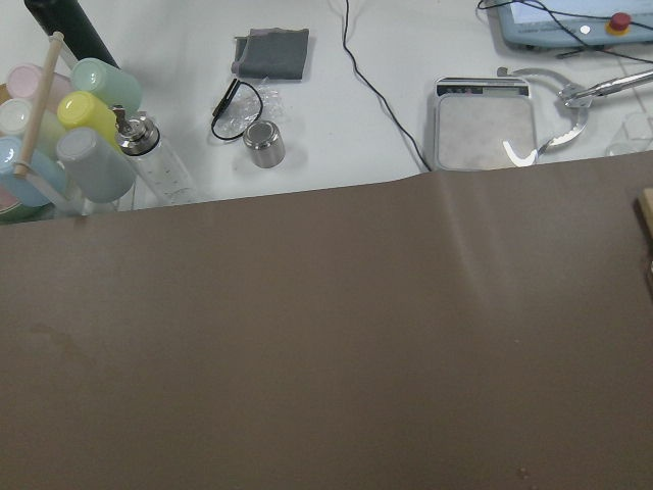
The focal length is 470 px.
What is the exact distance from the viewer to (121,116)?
0.559m

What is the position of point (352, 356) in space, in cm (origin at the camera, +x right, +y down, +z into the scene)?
(2.7, 11.4, 49.7)

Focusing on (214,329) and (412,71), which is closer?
(214,329)

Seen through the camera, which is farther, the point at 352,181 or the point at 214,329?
the point at 352,181

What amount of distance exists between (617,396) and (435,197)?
0.903ft

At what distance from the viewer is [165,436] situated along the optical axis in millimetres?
483

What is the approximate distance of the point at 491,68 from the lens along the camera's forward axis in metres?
0.787

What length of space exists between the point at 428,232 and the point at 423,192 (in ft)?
0.170

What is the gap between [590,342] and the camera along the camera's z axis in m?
0.477

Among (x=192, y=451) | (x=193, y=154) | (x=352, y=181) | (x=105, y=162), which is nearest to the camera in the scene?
(x=192, y=451)

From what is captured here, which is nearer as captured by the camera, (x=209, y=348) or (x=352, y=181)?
(x=209, y=348)

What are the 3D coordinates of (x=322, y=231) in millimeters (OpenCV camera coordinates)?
(-5, -20, 567)

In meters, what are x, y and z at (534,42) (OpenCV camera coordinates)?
(0.337, -0.335, 0.772)

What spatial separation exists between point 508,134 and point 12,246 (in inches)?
26.97

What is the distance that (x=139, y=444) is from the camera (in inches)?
18.98

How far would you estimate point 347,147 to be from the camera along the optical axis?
0.746 metres

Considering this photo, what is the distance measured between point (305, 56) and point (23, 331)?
1.974 ft

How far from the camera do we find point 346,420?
1.544ft

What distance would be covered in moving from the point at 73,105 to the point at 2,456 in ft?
1.396

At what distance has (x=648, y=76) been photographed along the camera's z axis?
71.0 centimetres

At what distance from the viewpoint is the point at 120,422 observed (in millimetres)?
494

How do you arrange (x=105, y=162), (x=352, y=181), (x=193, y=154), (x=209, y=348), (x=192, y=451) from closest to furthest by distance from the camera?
1. (x=192, y=451)
2. (x=209, y=348)
3. (x=105, y=162)
4. (x=352, y=181)
5. (x=193, y=154)

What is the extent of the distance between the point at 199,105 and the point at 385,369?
0.572 meters
